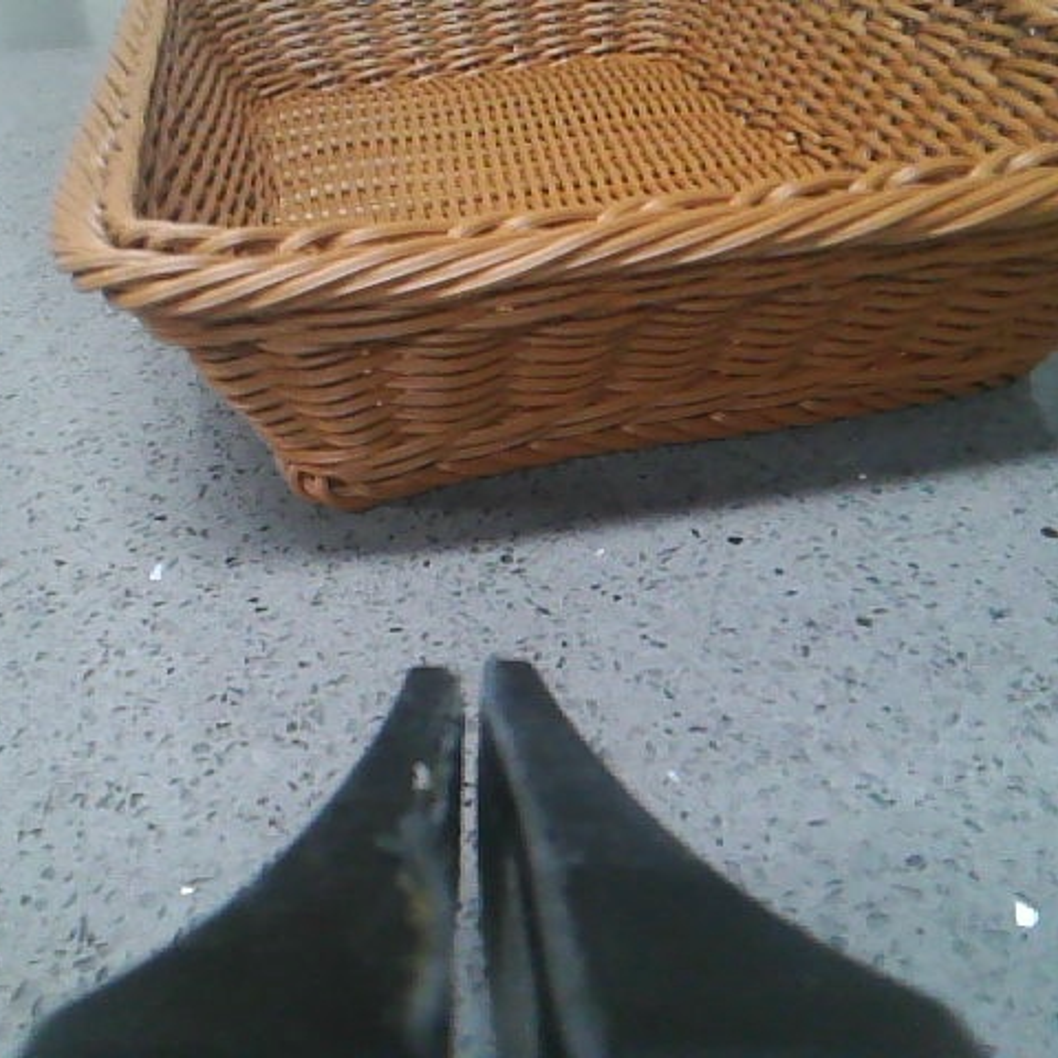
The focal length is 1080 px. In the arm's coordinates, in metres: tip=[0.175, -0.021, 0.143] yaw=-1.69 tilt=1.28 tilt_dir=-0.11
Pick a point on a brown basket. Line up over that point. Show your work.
Brown basket: pixel (638, 331)
Spot straight below the gripper: (460, 976)
Gap right in the picture ≈ 0.031 m
Gap up in the picture ≈ 0.094 m
Picture right, in the arm's axes = (cos(yaw), sin(yaw)) = (cos(-1.69), sin(-1.69)) = (-0.119, -0.993)
Picture up, in the arm's axes = (-sin(yaw), cos(yaw)) = (0.993, -0.119)
Move = gap right × picture right + gap up × picture up = 0.031 × (-0.119, -0.993) + 0.094 × (0.993, -0.119) = (0.090, -0.042) m
Target = tip + move = (0.175, -0.021) + (0.090, -0.042) = (0.265, -0.063) m
Distance to move = √(0.090² + (-0.042)²) = 0.099 m
Lined up before moving (within 0.02 m)? 0.099 ≥ 0.02, so no
